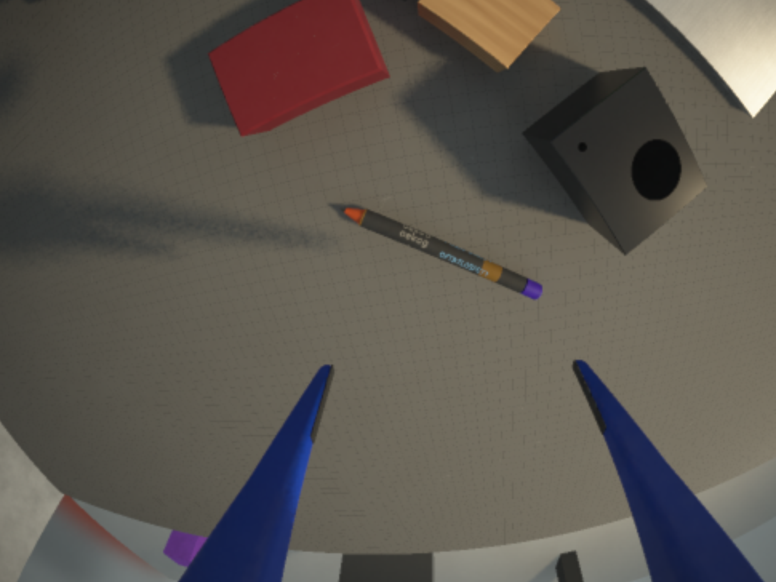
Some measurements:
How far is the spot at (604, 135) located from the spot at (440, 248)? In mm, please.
99 mm
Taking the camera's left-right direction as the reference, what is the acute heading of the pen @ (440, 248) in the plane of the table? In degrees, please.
21°
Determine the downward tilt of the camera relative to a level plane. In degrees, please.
62°
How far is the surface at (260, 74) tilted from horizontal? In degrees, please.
0°
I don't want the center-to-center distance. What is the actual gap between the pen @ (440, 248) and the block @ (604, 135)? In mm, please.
44 mm
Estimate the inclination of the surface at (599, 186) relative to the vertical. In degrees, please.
90°
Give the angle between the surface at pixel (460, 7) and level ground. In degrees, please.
0°
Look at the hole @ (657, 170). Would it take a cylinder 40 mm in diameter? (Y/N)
N
